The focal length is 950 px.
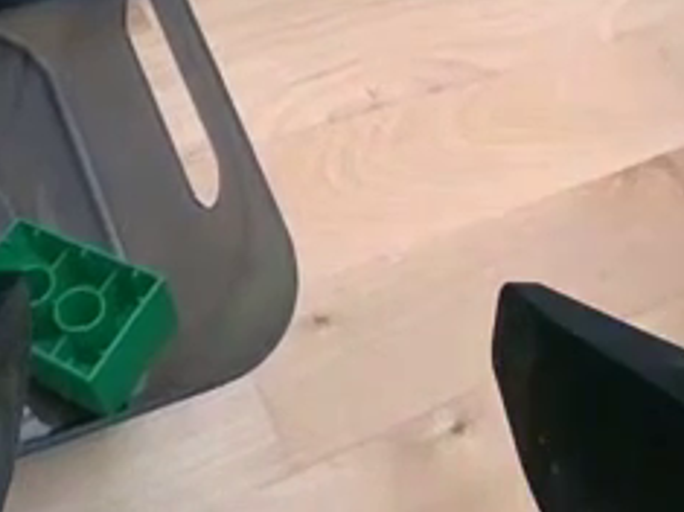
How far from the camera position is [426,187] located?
321mm

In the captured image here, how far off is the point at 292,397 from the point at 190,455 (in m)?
0.035

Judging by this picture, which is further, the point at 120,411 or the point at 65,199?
the point at 65,199

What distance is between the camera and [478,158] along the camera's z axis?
0.333 metres

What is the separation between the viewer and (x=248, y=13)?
1.033 ft

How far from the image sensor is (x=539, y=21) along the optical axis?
368mm

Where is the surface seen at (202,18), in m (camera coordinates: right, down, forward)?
(-0.047, -0.079, 0.307)

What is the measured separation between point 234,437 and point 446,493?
6.5 cm

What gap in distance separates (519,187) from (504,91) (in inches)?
1.47

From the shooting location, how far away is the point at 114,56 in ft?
0.819

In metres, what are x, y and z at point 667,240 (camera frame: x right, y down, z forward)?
(0.112, -0.007, 0.356)

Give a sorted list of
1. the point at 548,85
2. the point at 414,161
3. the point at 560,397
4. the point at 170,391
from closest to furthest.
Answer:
the point at 560,397 → the point at 170,391 → the point at 414,161 → the point at 548,85

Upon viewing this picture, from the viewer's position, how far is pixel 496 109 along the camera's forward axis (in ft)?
1.129

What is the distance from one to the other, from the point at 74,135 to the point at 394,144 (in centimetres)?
10.8

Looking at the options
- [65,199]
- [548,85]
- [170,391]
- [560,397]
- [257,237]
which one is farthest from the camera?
[548,85]

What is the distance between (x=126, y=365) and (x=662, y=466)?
16.5 cm

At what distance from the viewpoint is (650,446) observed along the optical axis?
0.271ft

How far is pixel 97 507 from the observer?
0.799 ft

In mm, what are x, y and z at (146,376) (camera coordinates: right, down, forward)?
(-50, 31, 238)

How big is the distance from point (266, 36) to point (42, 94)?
0.081 metres

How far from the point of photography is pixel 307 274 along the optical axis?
0.956ft

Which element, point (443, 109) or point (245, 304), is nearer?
point (245, 304)

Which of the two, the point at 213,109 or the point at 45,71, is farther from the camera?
the point at 45,71
